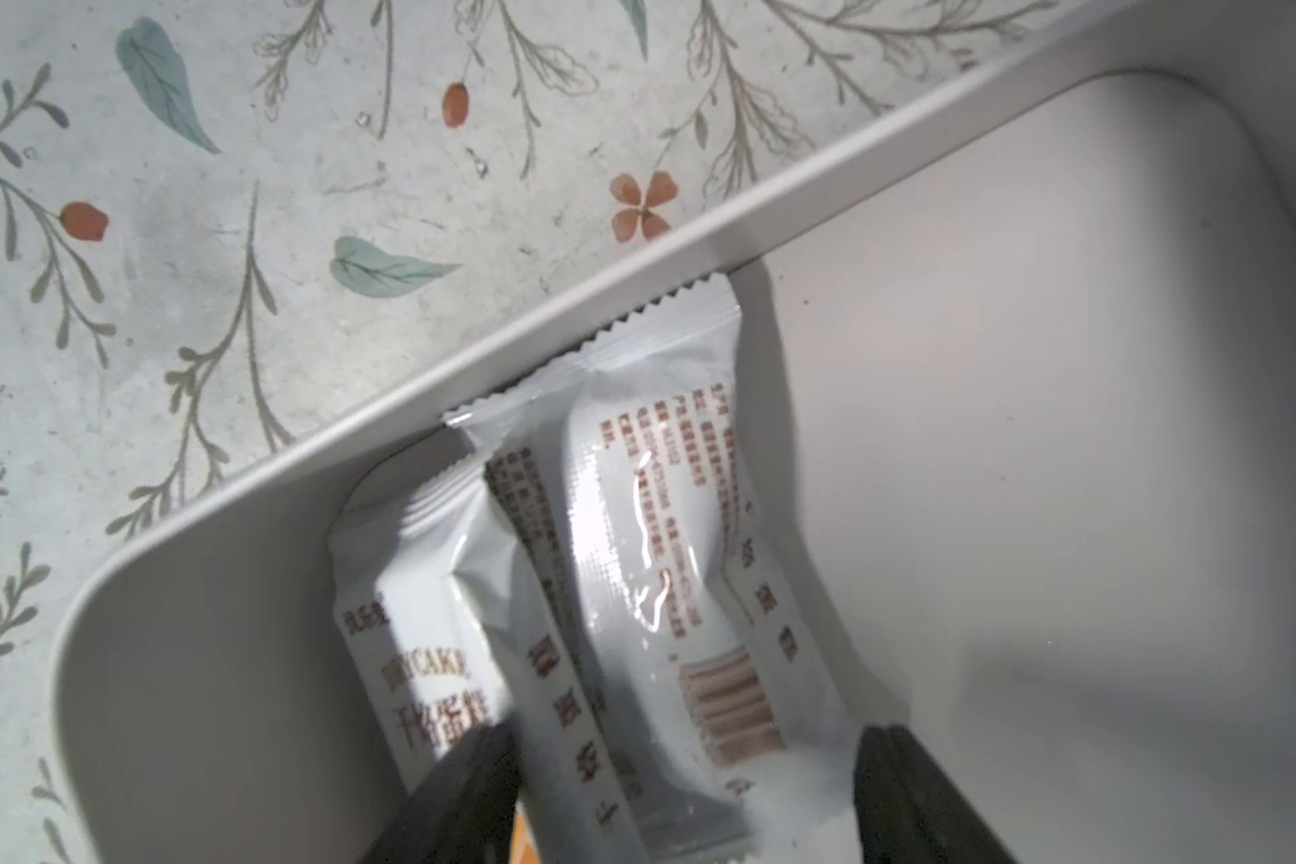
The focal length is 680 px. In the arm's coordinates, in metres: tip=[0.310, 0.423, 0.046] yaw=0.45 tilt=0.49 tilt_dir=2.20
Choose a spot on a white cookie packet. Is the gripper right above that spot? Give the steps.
White cookie packet: pixel (665, 576)
Spot straight below the gripper: (700, 742)
Gap right in the picture ≈ -0.005 m
Gap up in the picture ≈ 0.022 m
Picture right, in the arm's axes = (cos(yaw), sin(yaw)) = (cos(0.45), sin(0.45)) = (0.900, 0.435)
Picture up, in the arm's axes = (-sin(yaw), cos(yaw)) = (-0.435, 0.900)
Move = gap right × picture right + gap up × picture up = -0.005 × (0.900, 0.435) + 0.022 × (-0.435, 0.900) = (-0.014, 0.018) m
Target = tip + move = (0.310, 0.423) + (-0.014, 0.018) = (0.296, 0.441) m
Distance to move = √((-0.014)² + 0.018²) = 0.023 m
Lined up (within 0.02 m)? 0.023 ≥ 0.02, so no
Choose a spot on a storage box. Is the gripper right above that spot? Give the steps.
Storage box: pixel (1115, 516)
Spot straight below the gripper: (700, 742)
Gap right in the picture ≈ 0.071 m
Gap up in the picture ≈ 0.028 m
Picture right, in the arm's axes = (cos(yaw), sin(yaw)) = (cos(0.45), sin(0.45)) = (0.900, 0.435)
Picture up, in the arm's axes = (-sin(yaw), cos(yaw)) = (-0.435, 0.900)
Move = gap right × picture right + gap up × picture up = 0.071 × (0.900, 0.435) + 0.028 × (-0.435, 0.900) = (0.052, 0.056) m
Target = tip + move = (0.310, 0.423) + (0.052, 0.056) = (0.362, 0.479) m
Distance to move = √(0.052² + 0.056²) = 0.076 m
Lined up (within 0.02 m)? 0.076 ≥ 0.02, so no
